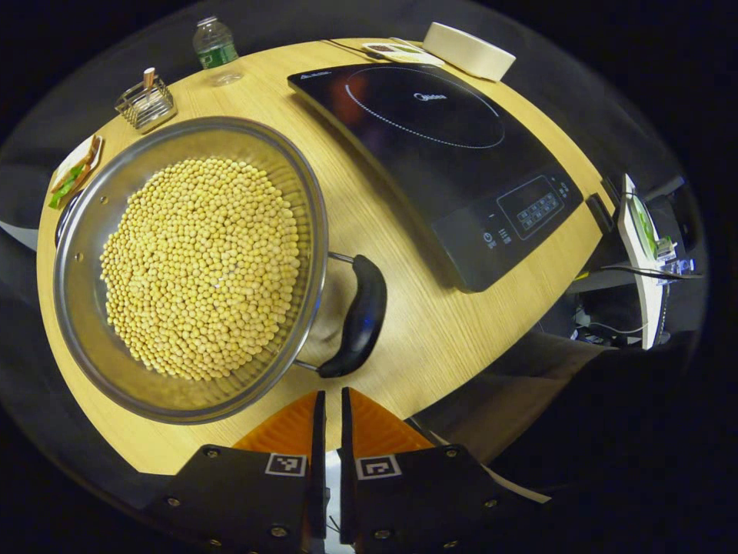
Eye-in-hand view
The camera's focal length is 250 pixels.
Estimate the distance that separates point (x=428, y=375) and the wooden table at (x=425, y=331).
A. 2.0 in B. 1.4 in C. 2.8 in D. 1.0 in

A. 2.0 in

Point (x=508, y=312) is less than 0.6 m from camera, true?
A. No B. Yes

B. Yes

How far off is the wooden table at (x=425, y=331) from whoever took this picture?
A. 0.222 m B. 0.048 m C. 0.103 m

A. 0.222 m

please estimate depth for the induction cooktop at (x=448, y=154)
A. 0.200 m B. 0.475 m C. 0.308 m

A. 0.200 m

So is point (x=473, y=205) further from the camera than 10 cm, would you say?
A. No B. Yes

B. Yes

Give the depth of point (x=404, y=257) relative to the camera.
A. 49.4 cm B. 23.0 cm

B. 23.0 cm

